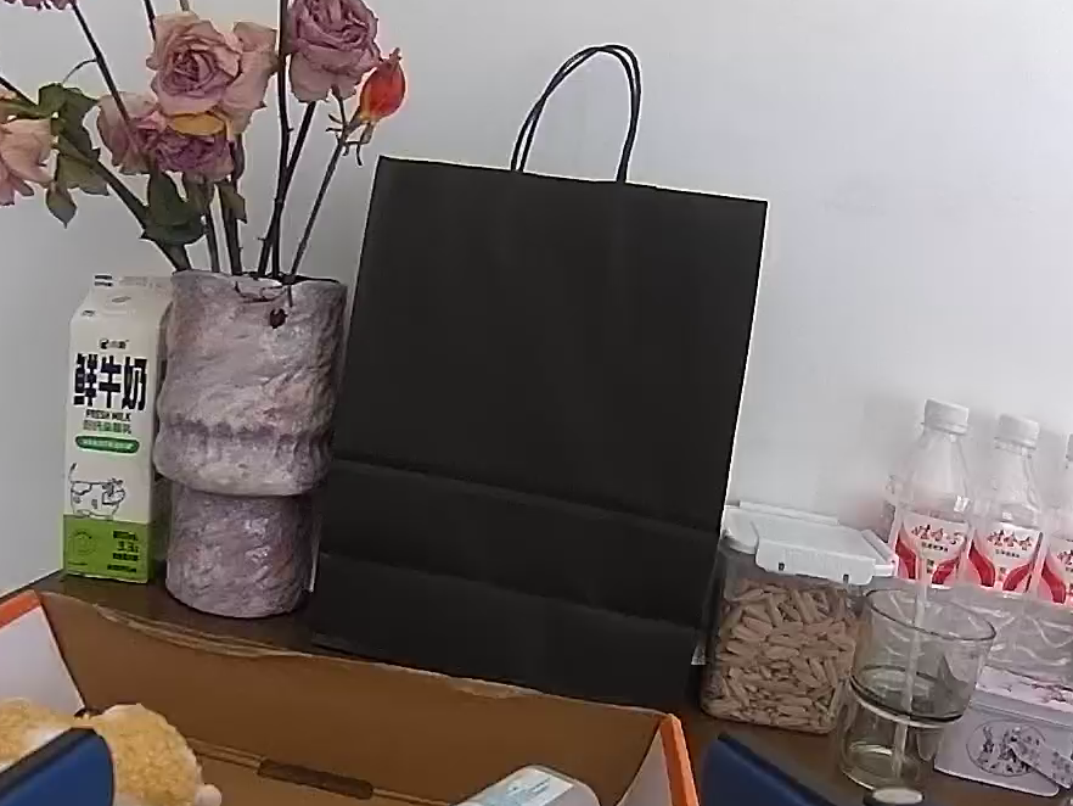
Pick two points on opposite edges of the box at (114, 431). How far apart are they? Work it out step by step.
Real size ≈ 23.1 cm
Opposite edges: (109, 578), (121, 277)
Apparent size = √((121 − 109)² + (578 − 277)²) = 301 px
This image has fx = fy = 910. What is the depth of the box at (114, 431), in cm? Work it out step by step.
Depth = focal length × real size ÷ apparent size = 910 × 23.1 ÷ 301 = 69.8 cm
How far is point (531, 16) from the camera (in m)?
0.591
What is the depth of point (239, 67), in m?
0.467
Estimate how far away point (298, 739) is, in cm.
43.9
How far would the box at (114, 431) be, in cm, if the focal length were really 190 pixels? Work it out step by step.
Depth = focal length × real size ÷ apparent size = 190 × 23.1 ÷ 301 = 14.6 cm
